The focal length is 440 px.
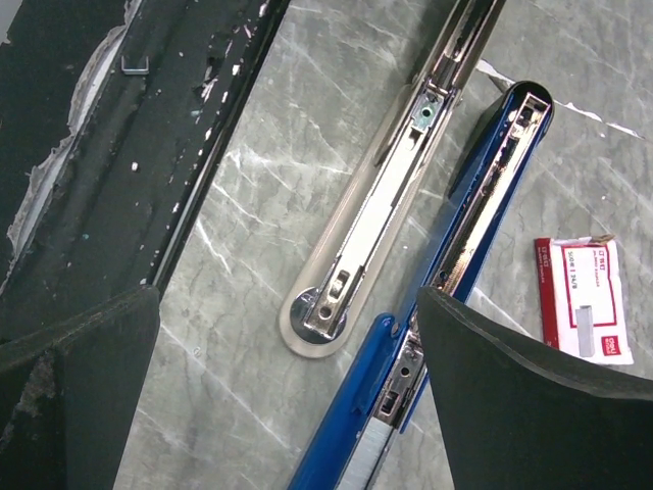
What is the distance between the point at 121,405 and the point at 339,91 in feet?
0.620

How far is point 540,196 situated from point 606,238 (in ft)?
0.128

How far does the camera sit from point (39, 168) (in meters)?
0.209

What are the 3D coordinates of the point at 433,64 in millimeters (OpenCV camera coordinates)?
(54, -91, 227)

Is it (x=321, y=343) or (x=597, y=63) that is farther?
(x=597, y=63)

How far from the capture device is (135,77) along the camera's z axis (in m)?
0.225

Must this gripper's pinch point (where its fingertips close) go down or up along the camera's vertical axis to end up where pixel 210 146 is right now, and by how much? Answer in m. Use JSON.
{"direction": "up", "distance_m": 0.069}

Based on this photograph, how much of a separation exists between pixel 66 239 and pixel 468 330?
0.644ft

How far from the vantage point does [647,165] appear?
0.862 ft

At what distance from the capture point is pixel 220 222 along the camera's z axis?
22.6 cm

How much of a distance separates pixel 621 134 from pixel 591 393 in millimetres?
254

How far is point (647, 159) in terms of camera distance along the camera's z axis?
0.864 ft

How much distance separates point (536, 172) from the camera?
0.253m

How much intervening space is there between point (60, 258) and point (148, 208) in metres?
0.049

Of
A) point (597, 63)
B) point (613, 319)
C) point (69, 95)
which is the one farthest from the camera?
point (597, 63)

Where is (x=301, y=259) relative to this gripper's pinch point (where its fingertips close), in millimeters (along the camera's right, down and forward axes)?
(1, -10, 81)

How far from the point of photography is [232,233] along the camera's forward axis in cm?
22.6

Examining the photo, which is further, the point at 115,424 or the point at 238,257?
the point at 238,257

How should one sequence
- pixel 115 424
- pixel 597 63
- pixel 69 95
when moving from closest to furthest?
pixel 115 424
pixel 69 95
pixel 597 63

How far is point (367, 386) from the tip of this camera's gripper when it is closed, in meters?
0.086

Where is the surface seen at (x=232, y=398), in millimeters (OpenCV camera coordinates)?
(-47, 76, 218)

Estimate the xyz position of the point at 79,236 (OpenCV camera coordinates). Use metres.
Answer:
(-0.124, -0.004, 0.214)

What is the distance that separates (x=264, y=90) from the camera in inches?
9.31

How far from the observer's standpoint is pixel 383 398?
203mm

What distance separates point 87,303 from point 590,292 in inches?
10.07

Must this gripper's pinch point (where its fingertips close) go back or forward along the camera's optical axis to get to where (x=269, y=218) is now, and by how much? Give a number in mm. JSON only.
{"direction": "forward", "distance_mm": 81}

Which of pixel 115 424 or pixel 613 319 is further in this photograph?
pixel 613 319
